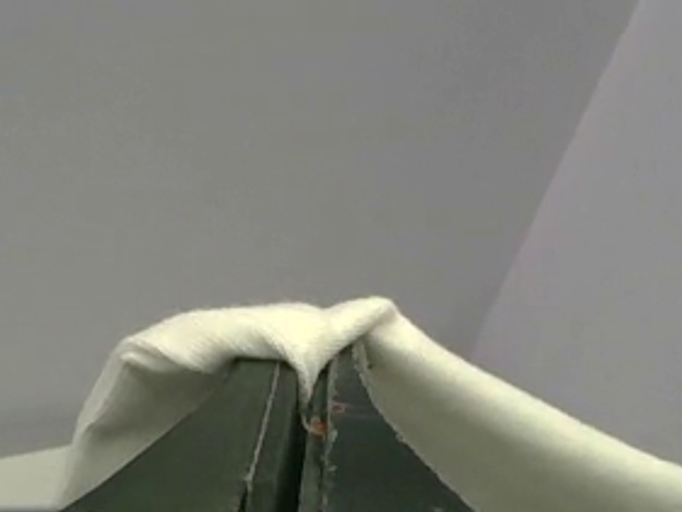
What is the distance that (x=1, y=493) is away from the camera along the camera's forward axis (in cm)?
85.1

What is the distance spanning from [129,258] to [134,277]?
0.087 ft

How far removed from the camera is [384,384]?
0.154 metres

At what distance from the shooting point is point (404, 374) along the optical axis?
0.154m

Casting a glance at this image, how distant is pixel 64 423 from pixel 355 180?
38.0cm

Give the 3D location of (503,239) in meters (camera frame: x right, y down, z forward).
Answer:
(0.196, -0.021, 1.155)

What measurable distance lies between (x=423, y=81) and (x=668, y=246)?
1.091 feet

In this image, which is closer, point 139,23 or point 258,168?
point 139,23

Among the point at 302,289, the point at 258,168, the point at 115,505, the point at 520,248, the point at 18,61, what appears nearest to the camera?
the point at 115,505

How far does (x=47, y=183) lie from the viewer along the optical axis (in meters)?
0.777

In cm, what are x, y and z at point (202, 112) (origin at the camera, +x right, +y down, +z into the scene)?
(-11.7, -12.1, 80.8)

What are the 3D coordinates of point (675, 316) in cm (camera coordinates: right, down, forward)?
(35.9, 6.5, 102.3)

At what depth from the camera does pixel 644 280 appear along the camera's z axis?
3.447ft

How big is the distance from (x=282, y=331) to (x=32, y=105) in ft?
2.092

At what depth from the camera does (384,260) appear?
1067mm

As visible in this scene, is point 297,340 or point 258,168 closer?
point 297,340

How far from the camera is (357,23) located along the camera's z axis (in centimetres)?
82.8

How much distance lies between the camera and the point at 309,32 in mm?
808

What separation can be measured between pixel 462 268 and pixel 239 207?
0.355m

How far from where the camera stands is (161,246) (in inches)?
34.82

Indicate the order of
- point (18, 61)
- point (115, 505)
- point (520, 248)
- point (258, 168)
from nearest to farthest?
point (115, 505) → point (18, 61) → point (258, 168) → point (520, 248)

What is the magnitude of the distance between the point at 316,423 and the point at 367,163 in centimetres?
85.6

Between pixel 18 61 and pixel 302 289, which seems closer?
pixel 18 61
